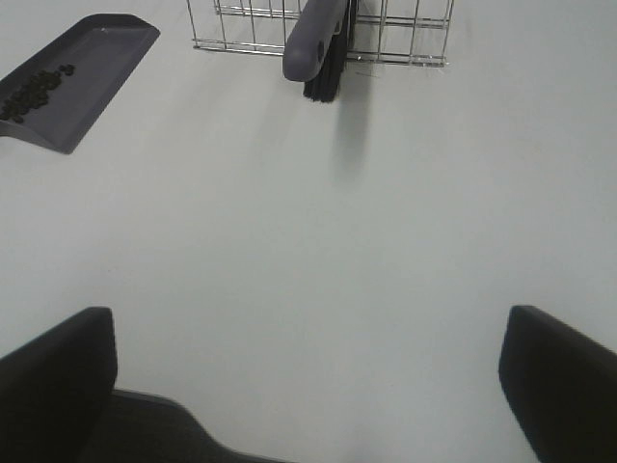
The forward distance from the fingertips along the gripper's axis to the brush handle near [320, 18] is 30 centimetres.
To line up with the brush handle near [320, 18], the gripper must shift right.
